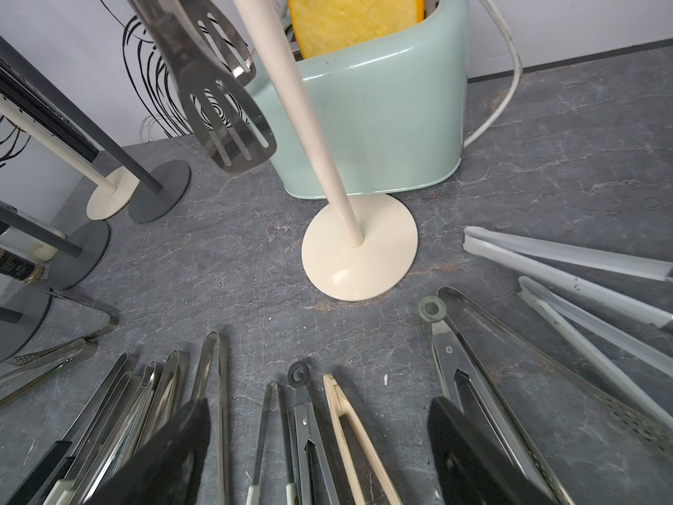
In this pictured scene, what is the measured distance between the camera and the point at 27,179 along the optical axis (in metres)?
0.603

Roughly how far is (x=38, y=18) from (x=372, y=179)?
67.1cm

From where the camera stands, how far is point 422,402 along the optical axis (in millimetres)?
250

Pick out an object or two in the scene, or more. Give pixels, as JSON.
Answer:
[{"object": "slotted blades", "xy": [223, 118]}]

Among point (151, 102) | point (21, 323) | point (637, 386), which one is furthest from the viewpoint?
point (151, 102)

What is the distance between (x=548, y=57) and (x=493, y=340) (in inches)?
15.07

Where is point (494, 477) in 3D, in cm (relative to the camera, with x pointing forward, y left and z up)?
(6.4, -3.4, -4.6)

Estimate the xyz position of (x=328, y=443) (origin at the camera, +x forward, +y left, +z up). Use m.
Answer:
(0.248, 0.008, -0.156)

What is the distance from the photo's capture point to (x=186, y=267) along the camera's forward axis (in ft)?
1.335

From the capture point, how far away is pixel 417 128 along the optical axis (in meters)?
0.271

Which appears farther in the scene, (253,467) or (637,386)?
(253,467)

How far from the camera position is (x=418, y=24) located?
21.9cm

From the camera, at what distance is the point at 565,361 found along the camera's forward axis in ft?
0.785

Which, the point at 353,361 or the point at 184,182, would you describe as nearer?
the point at 353,361

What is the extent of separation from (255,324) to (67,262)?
1.464 feet

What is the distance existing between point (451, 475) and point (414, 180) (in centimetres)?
27.8

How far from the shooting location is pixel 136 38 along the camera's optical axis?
0.475m

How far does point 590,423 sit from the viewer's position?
0.218 meters
